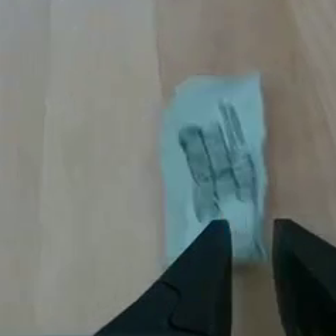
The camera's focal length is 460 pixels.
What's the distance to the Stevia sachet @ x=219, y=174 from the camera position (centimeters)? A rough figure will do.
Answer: approximately 13 cm
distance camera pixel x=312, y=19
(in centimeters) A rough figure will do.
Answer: approximately 14 cm
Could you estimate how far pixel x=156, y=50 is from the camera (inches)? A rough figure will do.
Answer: approximately 7 in
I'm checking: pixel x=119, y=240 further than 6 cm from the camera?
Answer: yes
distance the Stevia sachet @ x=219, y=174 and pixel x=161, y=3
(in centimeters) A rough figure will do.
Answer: approximately 8 cm
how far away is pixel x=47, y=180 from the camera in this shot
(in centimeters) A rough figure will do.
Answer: approximately 16 cm
